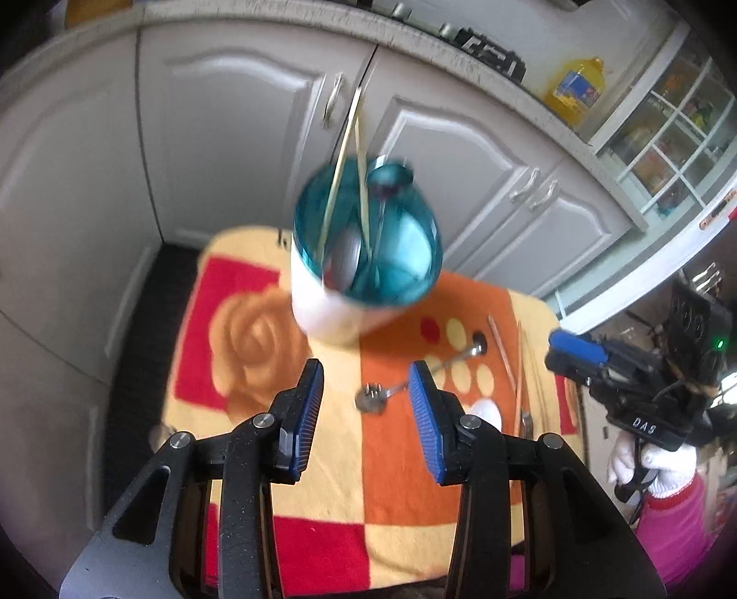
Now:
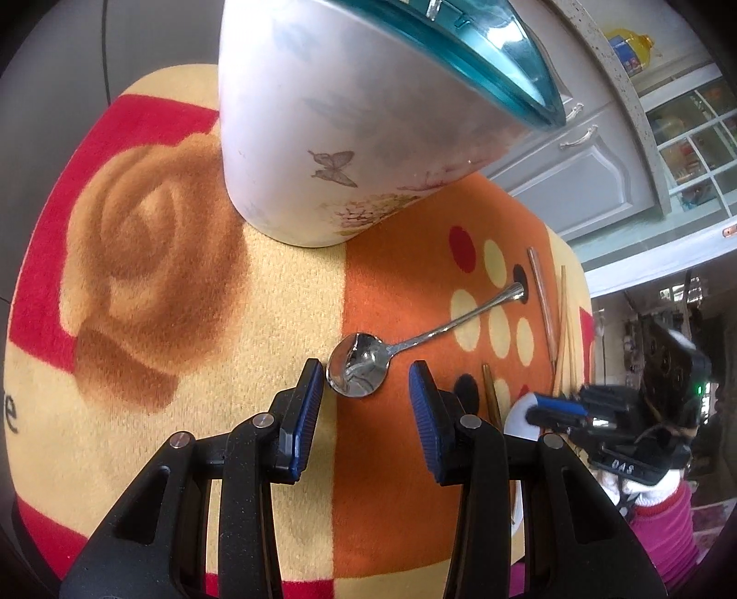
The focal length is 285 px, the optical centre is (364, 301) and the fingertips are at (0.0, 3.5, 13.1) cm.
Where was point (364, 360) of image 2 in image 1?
[373, 397]
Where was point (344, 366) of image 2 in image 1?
[362, 398]
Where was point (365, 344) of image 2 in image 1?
[374, 389]
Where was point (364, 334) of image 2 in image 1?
[372, 383]
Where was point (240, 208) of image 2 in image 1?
[305, 330]
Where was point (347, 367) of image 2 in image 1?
[364, 399]
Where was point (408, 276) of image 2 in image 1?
[396, 353]
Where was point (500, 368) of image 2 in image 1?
[463, 398]
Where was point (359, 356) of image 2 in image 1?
[371, 395]
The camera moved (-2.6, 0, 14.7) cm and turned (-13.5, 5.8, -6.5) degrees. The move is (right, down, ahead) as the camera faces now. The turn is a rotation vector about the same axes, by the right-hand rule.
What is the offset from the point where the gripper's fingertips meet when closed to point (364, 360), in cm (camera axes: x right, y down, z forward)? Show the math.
Match in image 1: (373, 397)
Lens distortion: too large to triangulate
Depth by eye ≈ 13.1 cm
Right of the camera = (x − centre x) × depth ÷ focal length = (364 − 364) × 13.1 ÷ 285 = 0.0 cm
Down from the camera = (y − centre y) × depth ÷ focal length = (360 − 301) × 13.1 ÷ 285 = 2.7 cm
Offset = (right, down, depth) − fingertips = (0.0, 2.7, 13.1) − (0.0, 3.5, 13.1) = (0.0, -0.8, 0.0) cm
Is that point where the fingertips would close? yes
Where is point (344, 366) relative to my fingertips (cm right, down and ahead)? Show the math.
Match in image 1: (362, 398)
Lens distortion: too large to triangulate
Depth by eye ≈ 12.7 cm
Right of the camera = (x − centre x) × depth ÷ focal length = (344 − 364) × 12.7 ÷ 285 = -0.9 cm
Down from the camera = (y − centre y) × depth ÷ focal length = (366 − 301) × 12.7 ÷ 285 = 2.9 cm
Offset = (right, down, depth) − fingertips = (-0.9, 2.9, 12.7) − (0.0, 3.5, 13.1) = (-0.9, -0.6, -0.4) cm
Is that point where the fingertips would close? yes
